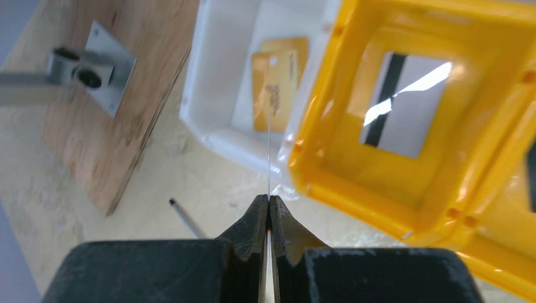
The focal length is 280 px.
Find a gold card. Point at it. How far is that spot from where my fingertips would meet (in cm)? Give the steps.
Where the fingertips would meet: pixel (269, 204), depth ≈ 14.8 cm
Gold card: pixel (274, 64), depth ≈ 29.1 cm
Ahead = object depth - fingertip depth = 29.1 - 14.8 = 14.3 cm
Right of the fingertips ≈ 0.3 cm
Down from the fingertips ≈ -12.3 cm
Straight-line distance = √(ahead² + right² + down²) = √(14.3² + 0.3² + (-12.3)²) = 18.9 cm
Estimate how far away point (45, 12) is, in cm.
45.6
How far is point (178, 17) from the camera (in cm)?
32.7
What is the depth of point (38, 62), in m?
0.49
